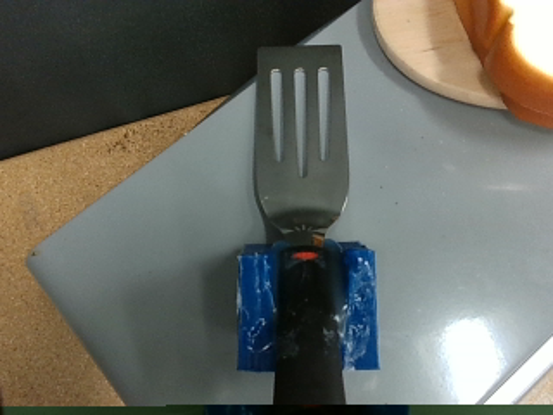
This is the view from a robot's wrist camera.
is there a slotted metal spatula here yes
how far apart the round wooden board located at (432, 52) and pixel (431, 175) 2.2 in
